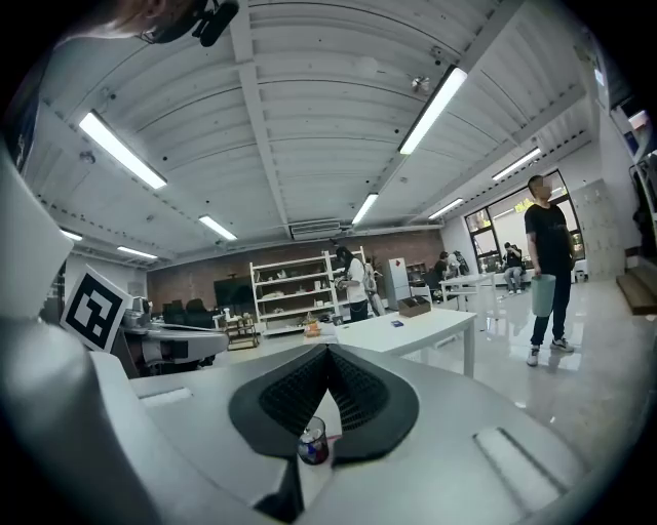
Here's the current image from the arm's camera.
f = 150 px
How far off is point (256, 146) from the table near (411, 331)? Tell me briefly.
roughly 2.37 metres

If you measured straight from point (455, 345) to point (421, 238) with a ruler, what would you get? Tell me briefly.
Estimated: 4.29 metres.

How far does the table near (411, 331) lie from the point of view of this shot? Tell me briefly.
Maybe 0.76 metres.

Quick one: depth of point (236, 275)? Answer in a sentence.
The camera is 4.14 metres from point (236, 275).

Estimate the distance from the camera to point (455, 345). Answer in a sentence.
The depth is 1.59 metres.

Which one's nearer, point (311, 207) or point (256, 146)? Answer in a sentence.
It looks like point (256, 146) is nearer.

